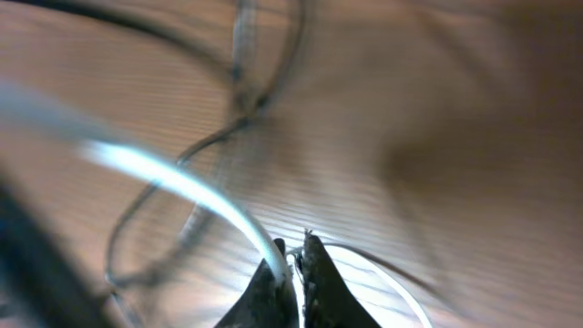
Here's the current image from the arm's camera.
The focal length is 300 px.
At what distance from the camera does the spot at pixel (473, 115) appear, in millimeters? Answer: ~153 mm
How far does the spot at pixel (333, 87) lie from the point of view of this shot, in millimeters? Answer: ~177 mm
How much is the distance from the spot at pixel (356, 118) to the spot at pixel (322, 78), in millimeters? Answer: ~33 mm
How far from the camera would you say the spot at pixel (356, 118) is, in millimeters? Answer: ~171 mm
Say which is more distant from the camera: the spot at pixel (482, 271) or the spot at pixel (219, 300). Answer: The spot at pixel (219, 300)
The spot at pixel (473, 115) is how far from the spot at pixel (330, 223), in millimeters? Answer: ~96 mm
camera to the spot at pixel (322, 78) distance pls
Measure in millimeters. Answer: ~180 mm
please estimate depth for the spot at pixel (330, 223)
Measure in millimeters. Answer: ~171 mm
